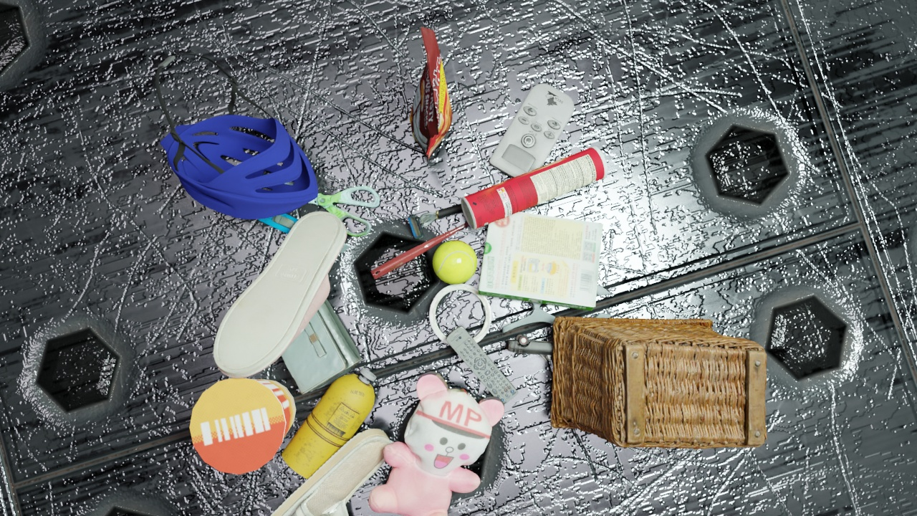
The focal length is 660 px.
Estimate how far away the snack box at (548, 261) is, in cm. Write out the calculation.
Edges: (483, 250), (599, 267)
Physical span ≈ 17.1 cm
Apparent span = √((599 - 483)² + (267 - 250)²) = 117 px
Depth = focal length · physical span / apparent span = 660 · 17.1 / 117 = 96.5 cm
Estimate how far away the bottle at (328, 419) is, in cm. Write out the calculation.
Edges: (364, 375), (295, 471)
Physical span ≈ 16.9 cm
Apparent span = √((364 - 295)² + (471 - 375)²) = 118 px
Depth = focal length · physical span / apparent span = 660 · 16.9 / 118 = 94.5 cm
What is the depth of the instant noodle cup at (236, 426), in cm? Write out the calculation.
Edges: (189, 424), (292, 424)
Physical span ≈ 14.4 cm
Apparent span = 292 - 189 = 103 px
Depth = focal length · physical span / apparent span = 660 · 14.4 / 103 = 92.3 cm
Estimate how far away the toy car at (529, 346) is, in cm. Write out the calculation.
Edges: (506, 343), (553, 345)
Physical span ≈ 6.9 cm
Apparent span = √((553 - 506)² + (345 - 343)²) = 47 px
Depth = focal length · physical span / apparent span = 660 · 6.9 / 47 = 96.9 cm
